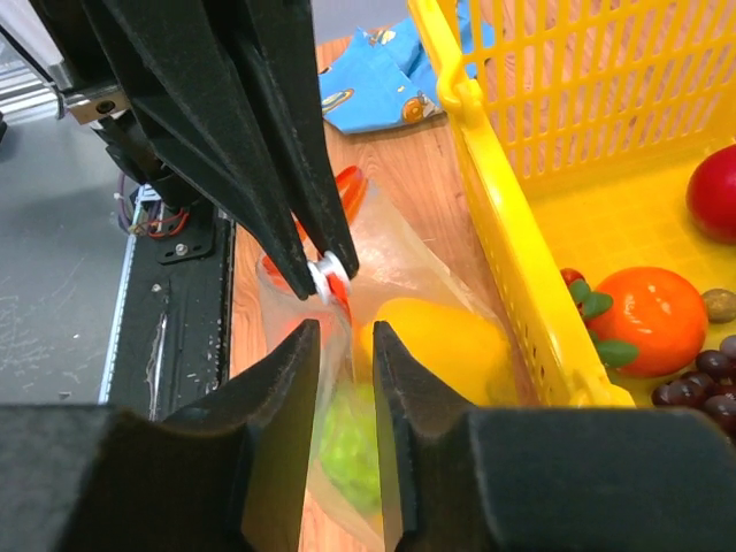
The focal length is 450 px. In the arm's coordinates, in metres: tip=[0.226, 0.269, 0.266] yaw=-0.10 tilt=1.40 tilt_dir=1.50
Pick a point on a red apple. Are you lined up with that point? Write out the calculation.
Red apple: at (711, 190)
Spot straight below the gripper: (345, 331)
Offset right in the image ≈ 0.260 m
Offset up in the image ≈ 0.181 m
Image right, in the arm's axes = (cos(yaw), sin(yaw)) = (cos(-0.10), sin(-0.10)) = (0.995, -0.100)
Image up, in the arm's axes = (-sin(yaw), cos(yaw)) = (0.100, 0.995)
Move = offset right · image right + offset up · image up = 0.260 · (0.995, -0.100) + 0.181 · (0.100, 0.995) = (0.277, 0.154) m
New position = tip + move = (0.226, 0.269) + (0.277, 0.154) = (0.503, 0.423) m
Distance to move = √(0.277² + 0.154²) = 0.317 m
Lined up (within 0.02 m)? 0.317 ≥ 0.02, so no
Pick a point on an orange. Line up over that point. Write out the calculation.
Orange: at (658, 313)
Spot straight below the gripper: (345, 331)
Offset right in the image ≈ 0.186 m
Offset up in the image ≈ 0.075 m
Image right, in the arm's axes = (cos(yaw), sin(yaw)) = (cos(-0.10), sin(-0.10)) = (0.995, -0.100)
Image up, in the arm's axes = (-sin(yaw), cos(yaw)) = (0.100, 0.995)
Move = offset right · image right + offset up · image up = 0.186 · (0.995, -0.100) + 0.075 · (0.100, 0.995) = (0.193, 0.056) m
New position = tip + move = (0.226, 0.269) + (0.193, 0.056) = (0.419, 0.325) m
Distance to move = √(0.193² + 0.056²) = 0.201 m
Lined up before the move (within 0.02 m)? 0.201 ≥ 0.02, so no
